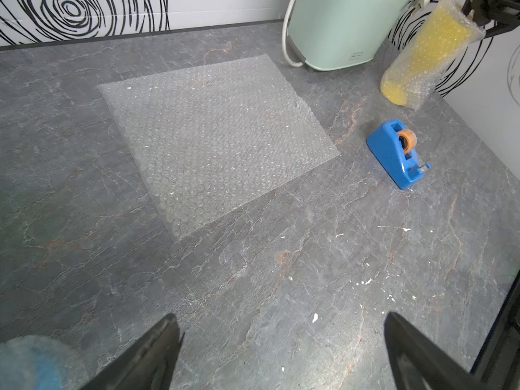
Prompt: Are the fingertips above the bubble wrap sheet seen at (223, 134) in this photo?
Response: No.

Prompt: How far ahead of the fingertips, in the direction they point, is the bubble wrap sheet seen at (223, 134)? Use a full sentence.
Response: Depth-wise, along the approach, the bubble wrap sheet seen at (223, 134) lies in front of the fingers by 28.9 cm.

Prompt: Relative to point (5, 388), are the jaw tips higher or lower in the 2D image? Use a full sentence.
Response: In the 2D image, the jaw tips appear higher than point (5, 388).

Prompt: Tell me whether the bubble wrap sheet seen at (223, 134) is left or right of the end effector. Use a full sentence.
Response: The side of the gripper that the bubble wrap sheet seen at (223, 134) is on is the left.

